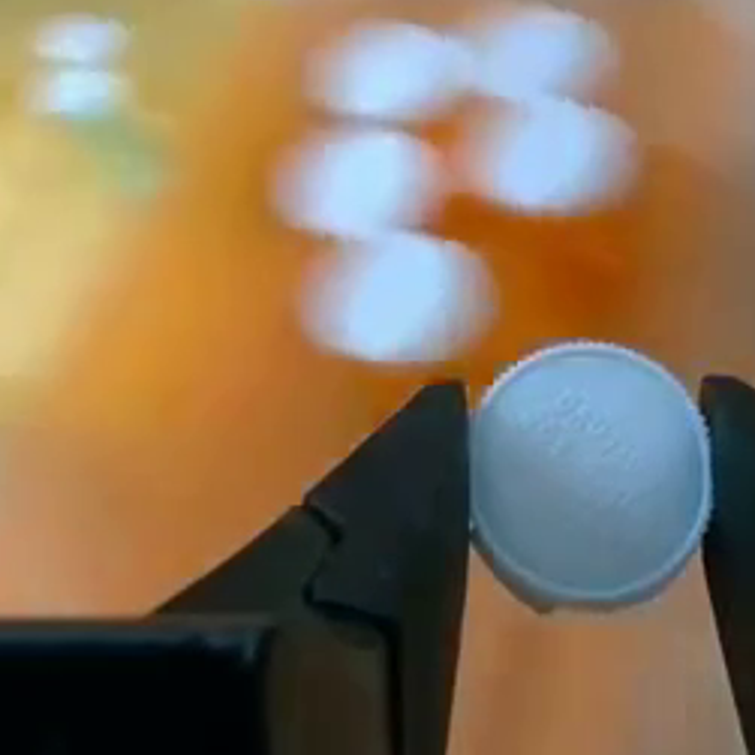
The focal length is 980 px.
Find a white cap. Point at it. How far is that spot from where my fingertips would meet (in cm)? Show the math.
Where the fingertips would meet: pixel (590, 431), depth ~ 11.0 cm
White cap: pixel (591, 479), depth ~ 9.9 cm
Ahead = object depth - fingertip depth = 9.9 - 11.0 = -1.1 cm
Right of the fingertips ~ -0.1 cm
Down from the fingertips ~ 0.3 cm
Distance = sqrt(ahead**2 + right**2 + down**2) = sqrt((-1.1)**2 + (-0.1)**2 + 0.3**2) = 1.1 cm
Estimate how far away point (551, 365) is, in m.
0.105
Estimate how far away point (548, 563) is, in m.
0.096
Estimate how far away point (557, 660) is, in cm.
28.8
